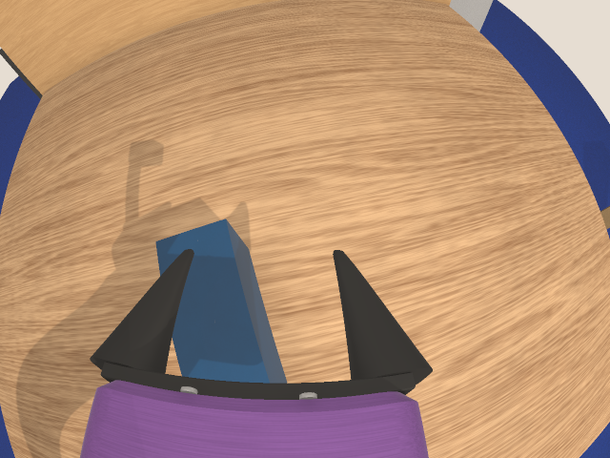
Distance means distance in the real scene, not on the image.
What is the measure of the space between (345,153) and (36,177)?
0.500 metres

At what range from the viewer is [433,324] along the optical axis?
220mm

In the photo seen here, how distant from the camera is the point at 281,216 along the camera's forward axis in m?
0.255

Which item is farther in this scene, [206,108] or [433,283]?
[206,108]

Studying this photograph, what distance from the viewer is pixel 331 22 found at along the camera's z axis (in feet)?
1.251

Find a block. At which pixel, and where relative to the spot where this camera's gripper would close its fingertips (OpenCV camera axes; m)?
(220,309), offset (-0.030, 0.038, 0.024)

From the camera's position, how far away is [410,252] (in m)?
0.243

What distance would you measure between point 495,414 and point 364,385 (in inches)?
10.36

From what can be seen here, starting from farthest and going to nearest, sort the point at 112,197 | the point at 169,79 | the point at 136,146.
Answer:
the point at 169,79 > the point at 136,146 > the point at 112,197

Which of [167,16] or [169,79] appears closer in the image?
[169,79]

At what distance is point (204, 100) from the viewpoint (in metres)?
0.312

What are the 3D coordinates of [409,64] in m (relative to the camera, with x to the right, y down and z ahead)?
(0.167, -0.253, 0.340)

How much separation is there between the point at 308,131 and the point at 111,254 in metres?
0.264

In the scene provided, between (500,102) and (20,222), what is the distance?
0.814m

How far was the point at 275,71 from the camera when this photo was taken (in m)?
0.329

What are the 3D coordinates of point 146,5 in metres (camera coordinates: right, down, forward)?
(-0.308, -0.454, 0.332)

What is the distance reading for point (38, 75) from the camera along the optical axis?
0.328m

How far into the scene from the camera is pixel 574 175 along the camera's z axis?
281 mm
